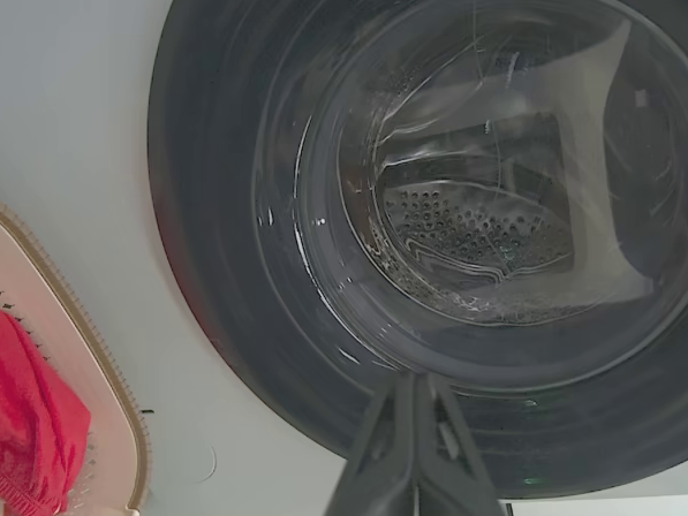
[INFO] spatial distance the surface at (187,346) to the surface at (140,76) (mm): 216
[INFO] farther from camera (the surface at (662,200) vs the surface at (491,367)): surface at (491,367)
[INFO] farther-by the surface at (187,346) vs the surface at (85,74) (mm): 80
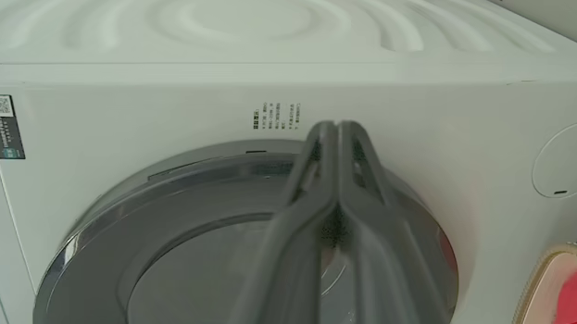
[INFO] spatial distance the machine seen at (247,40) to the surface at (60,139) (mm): 220
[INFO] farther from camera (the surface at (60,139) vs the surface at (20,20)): surface at (20,20)
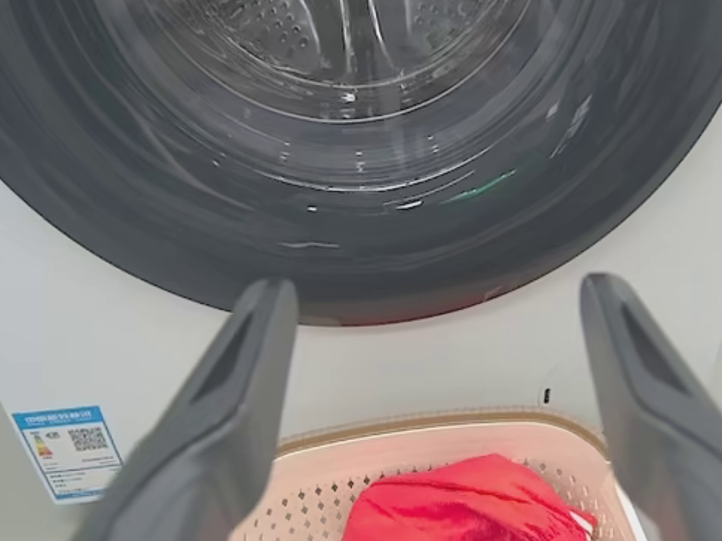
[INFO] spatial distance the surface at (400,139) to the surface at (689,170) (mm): 210
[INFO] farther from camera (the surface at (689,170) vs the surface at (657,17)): surface at (689,170)
